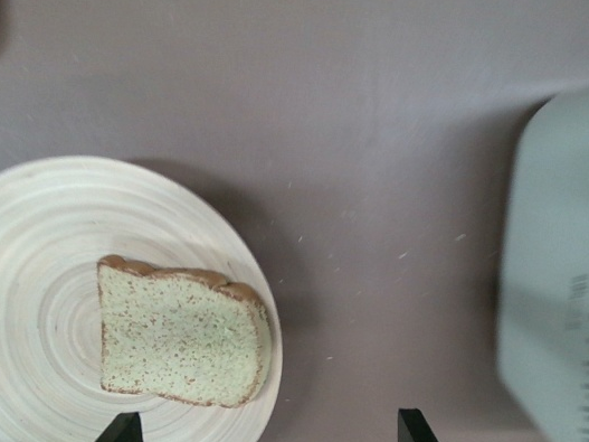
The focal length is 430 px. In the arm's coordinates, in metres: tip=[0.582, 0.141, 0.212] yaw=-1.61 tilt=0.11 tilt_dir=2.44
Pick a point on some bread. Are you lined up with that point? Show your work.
Bread: at (179, 335)
Going straight down, the gripper lands at: (300, 281)
Gap right in the picture ≈ -0.100 m
Gap up in the picture ≈ -0.040 m
Picture right, in the arm's axes = (cos(yaw), sin(yaw)) = (cos(-1.61), sin(-1.61)) = (-0.039, -0.999)
Picture up, in the arm's axes = (-sin(yaw), cos(yaw)) = (0.999, -0.039)
Move = gap right · picture right + gap up · picture up = -0.100 · (-0.039, -0.999) + (-0.040) · (0.999, -0.039) = (-0.036, 0.101) m
New position = tip + move = (0.582, 0.141) + (-0.036, 0.101) = (0.546, 0.242) m
Length of the move = √((-0.036)² + 0.101²) = 0.107 m
Lined up (within 0.02 m)? 0.107 ≥ 0.02, so no
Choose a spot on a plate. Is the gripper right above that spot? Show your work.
Plate: at (28, 325)
Going straight down, the gripper lands at: (300, 281)
Gap right in the picture ≈ -0.241 m
Gap up in the picture ≈ -0.038 m
Picture right, in the arm's axes = (cos(yaw), sin(yaw)) = (cos(-1.61), sin(-1.61)) = (-0.039, -0.999)
Picture up, in the arm's axes = (-sin(yaw), cos(yaw)) = (0.999, -0.039)
Move = gap right · picture right + gap up · picture up = -0.241 · (-0.039, -0.999) + (-0.038) · (0.999, -0.039) = (-0.029, 0.242) m
New position = tip + move = (0.582, 0.141) + (-0.029, 0.242) = (0.553, 0.383) m
Length of the move = √((-0.029)² + 0.242²) = 0.244 m
Lined up (within 0.02 m)? 0.244 ≥ 0.02, so no
